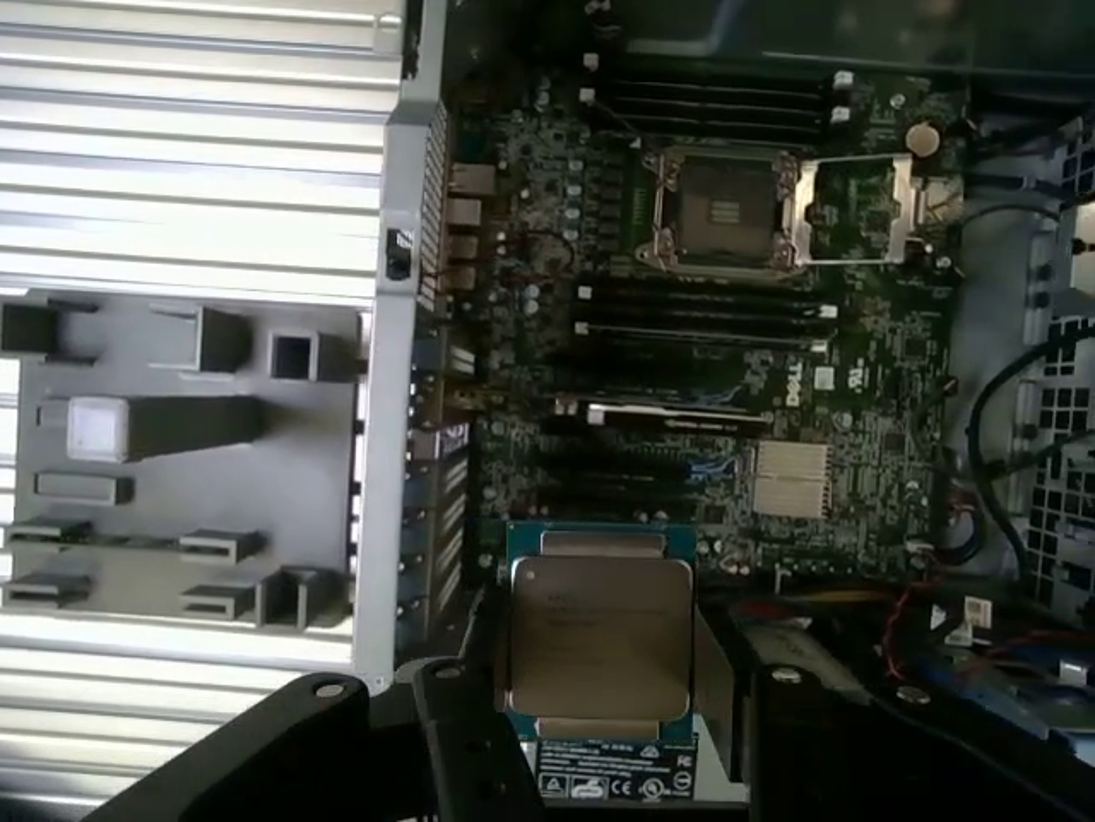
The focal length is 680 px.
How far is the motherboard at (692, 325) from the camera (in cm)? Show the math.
Physical span ≈ 29.7 cm
Endpoints: (459, 325), (948, 325)
Span in the image = 948 - 459 = 489 px
Depth = focal length * physical span / span in the image = 680 * 29.7 / 489 = 41.3 cm
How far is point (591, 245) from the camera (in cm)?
40.7
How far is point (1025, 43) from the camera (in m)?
0.368
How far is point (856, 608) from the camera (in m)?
0.367
